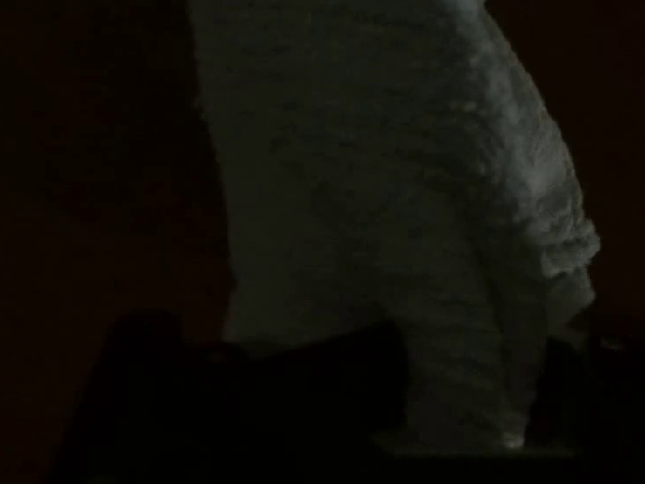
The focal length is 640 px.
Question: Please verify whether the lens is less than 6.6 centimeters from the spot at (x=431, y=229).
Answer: no

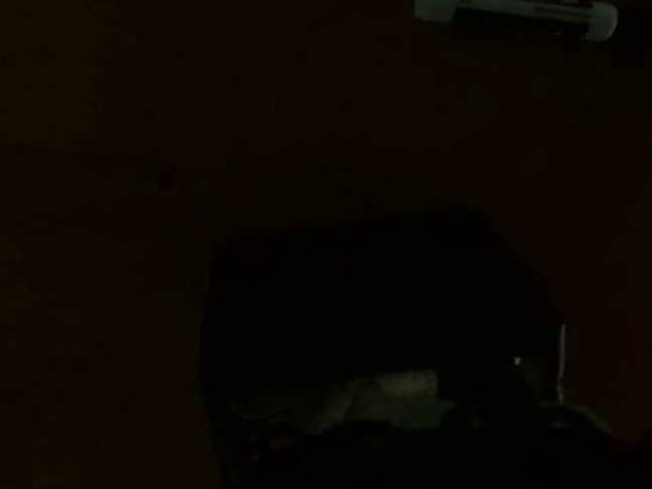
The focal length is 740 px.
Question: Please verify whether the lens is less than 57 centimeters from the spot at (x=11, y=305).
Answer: yes

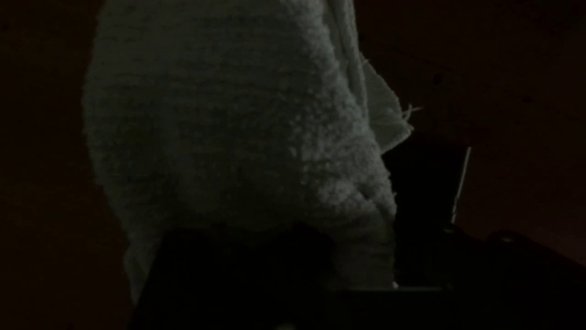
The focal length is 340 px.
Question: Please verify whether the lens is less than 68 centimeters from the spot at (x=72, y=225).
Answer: yes

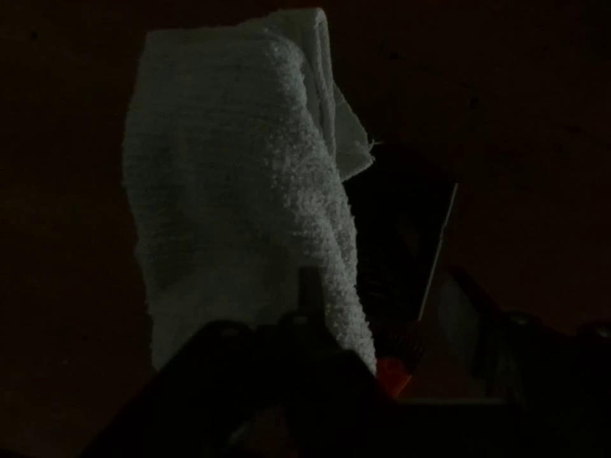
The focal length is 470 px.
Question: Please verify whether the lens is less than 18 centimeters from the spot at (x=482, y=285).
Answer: no

